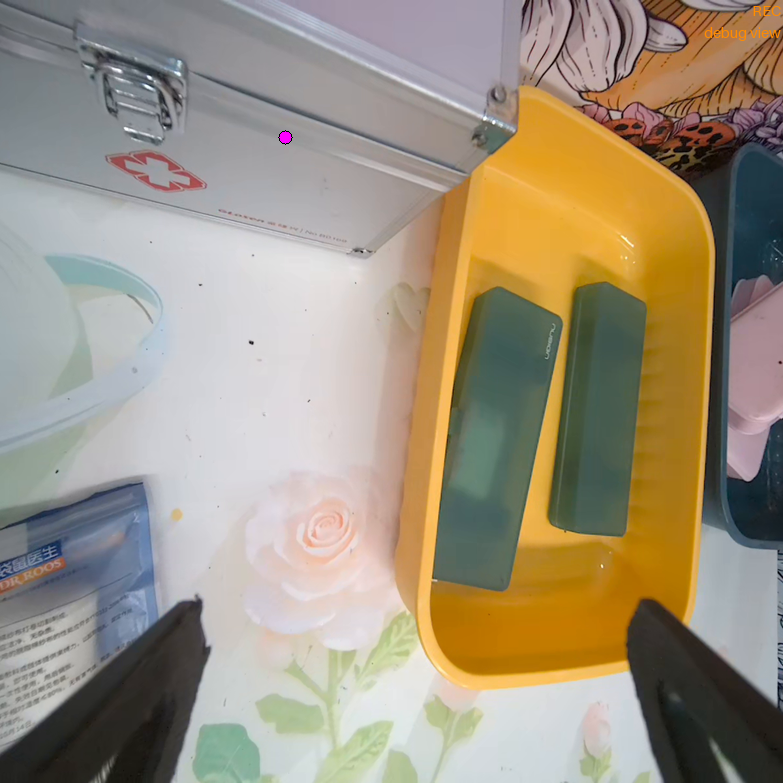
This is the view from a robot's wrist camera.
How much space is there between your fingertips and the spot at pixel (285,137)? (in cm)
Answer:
about 17.1 centimeters
